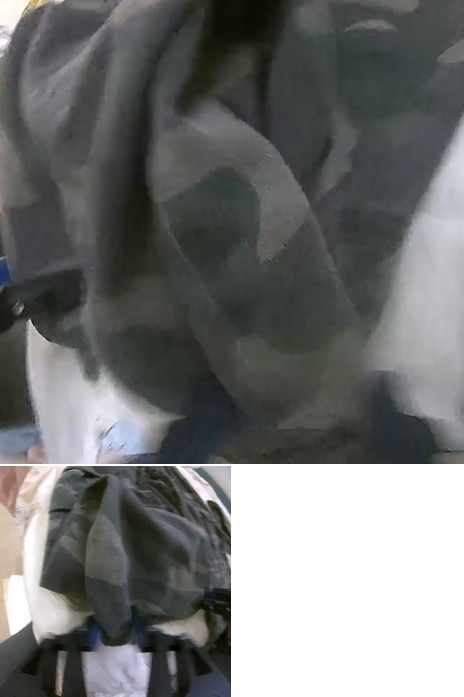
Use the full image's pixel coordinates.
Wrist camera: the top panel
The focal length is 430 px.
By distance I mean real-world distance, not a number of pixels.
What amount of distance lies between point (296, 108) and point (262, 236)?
0.043 meters

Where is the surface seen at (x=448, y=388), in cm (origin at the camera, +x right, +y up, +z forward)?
(5.5, -4.0, 9.4)

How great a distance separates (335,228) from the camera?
0.378 ft

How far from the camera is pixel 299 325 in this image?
0.102m

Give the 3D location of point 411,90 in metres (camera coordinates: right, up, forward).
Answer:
(0.052, 0.044, 0.114)

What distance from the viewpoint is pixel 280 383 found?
0.333 ft

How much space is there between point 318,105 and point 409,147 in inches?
1.14

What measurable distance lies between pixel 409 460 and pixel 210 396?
55mm

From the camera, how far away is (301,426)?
10.1 cm

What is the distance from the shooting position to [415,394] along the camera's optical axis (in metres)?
0.098

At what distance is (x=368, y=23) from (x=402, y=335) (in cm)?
10.0

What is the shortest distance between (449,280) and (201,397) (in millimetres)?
72

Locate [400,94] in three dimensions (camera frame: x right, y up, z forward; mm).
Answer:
(49, 42, 116)

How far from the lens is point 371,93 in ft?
0.395

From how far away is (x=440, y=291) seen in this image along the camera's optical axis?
0.330 feet

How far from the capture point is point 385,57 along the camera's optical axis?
0.120 metres

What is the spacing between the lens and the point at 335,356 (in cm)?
10.2

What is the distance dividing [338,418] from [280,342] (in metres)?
0.025
